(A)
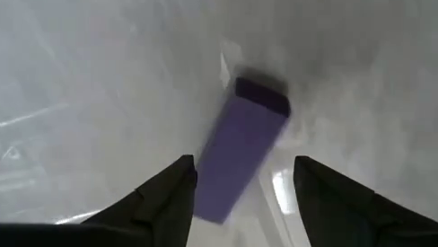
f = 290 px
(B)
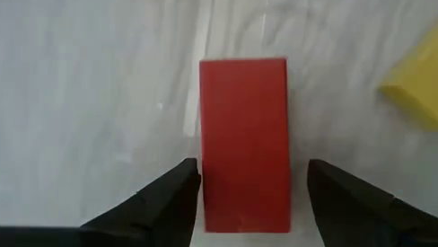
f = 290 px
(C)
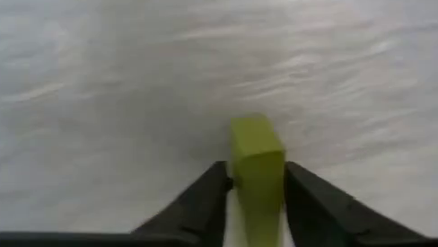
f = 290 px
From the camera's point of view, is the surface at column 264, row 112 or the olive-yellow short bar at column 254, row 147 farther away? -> The surface at column 264, row 112.
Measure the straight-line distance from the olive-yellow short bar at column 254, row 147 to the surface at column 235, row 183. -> 2.1 cm.
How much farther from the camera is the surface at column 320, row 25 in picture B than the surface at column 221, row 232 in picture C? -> 2.2 cm.
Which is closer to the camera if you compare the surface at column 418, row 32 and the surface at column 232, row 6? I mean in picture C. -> The surface at column 232, row 6.
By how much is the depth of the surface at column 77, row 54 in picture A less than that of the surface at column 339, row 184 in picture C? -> 2.8 cm.
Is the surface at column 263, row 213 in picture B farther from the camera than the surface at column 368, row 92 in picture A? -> No.
